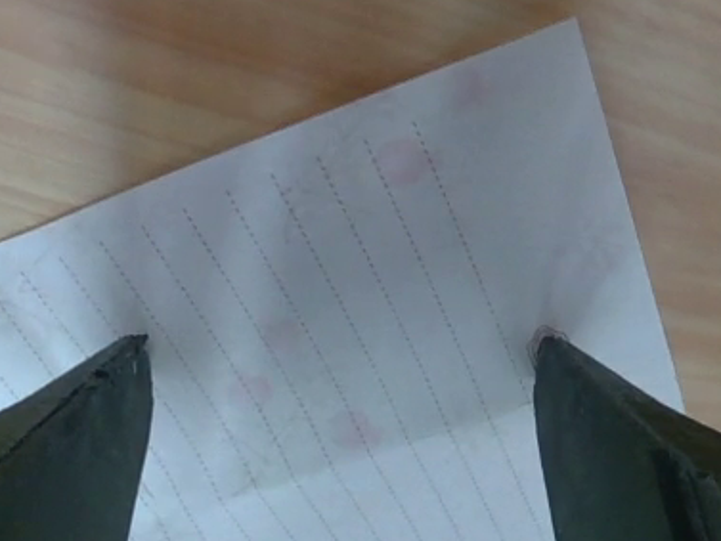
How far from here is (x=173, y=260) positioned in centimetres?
14.2

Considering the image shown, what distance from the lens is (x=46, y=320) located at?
148mm

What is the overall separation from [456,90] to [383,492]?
86mm

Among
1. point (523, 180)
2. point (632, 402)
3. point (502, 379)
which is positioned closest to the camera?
point (632, 402)

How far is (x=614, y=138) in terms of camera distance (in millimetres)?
130

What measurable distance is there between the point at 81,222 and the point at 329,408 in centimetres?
5.7

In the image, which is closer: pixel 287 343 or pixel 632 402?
pixel 632 402

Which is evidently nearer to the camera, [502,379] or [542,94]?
[542,94]

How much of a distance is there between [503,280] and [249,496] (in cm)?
7.1

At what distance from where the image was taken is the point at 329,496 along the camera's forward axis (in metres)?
0.172

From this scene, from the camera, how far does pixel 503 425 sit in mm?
161

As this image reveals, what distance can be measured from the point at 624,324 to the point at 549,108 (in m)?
0.044

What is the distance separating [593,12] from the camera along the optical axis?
119 mm

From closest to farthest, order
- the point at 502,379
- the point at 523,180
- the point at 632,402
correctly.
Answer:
the point at 632,402, the point at 523,180, the point at 502,379

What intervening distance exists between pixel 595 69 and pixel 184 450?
0.105m

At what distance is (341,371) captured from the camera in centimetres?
15.4

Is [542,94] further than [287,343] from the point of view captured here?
No

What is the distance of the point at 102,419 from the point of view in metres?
0.115

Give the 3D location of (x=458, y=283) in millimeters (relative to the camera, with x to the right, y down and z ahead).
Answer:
(17, 2, 144)

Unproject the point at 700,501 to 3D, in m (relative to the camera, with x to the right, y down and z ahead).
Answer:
(0.034, 0.023, 0.083)

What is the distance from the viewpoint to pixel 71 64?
0.123 metres

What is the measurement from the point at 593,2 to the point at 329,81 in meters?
0.040

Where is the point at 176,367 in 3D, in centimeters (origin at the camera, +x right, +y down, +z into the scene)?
(-3.4, 1.8, 15.4)
